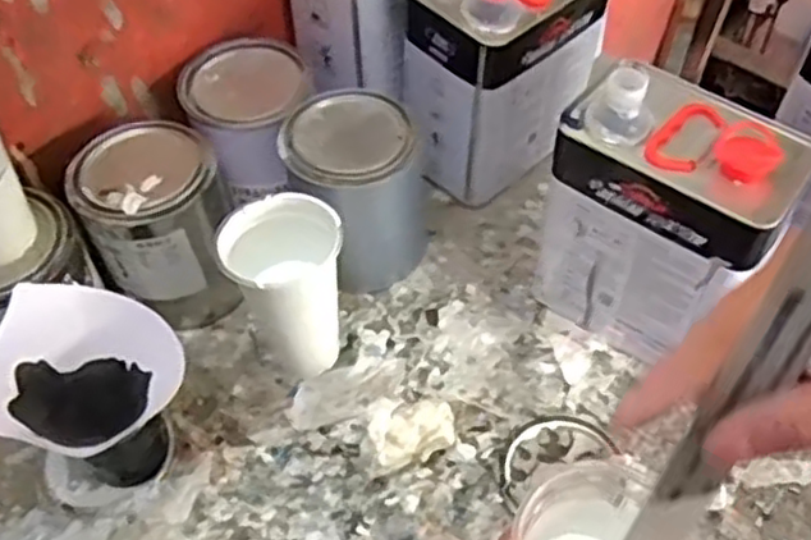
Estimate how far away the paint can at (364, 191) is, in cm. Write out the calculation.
Endpoints: (315, 96), (404, 279)
Real size ≈ 17.0 cm
Size in the image = √((404 − 315)² + (279 − 96)²) = 203 px
Focal length ≈ 860 px
Distance = focal length × real size / size in the image = 860 × 17.0 / 203 = 72.0 cm
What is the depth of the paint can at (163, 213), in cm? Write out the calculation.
Endpoints: (112, 128), (219, 320)
Real size ≈ 17.6 cm
Size in the image = √((219 − 112)² + (320 − 128)²) = 220 px
Distance = focal length × real size / size in the image = 860 × 17.6 / 220 = 68.8 cm
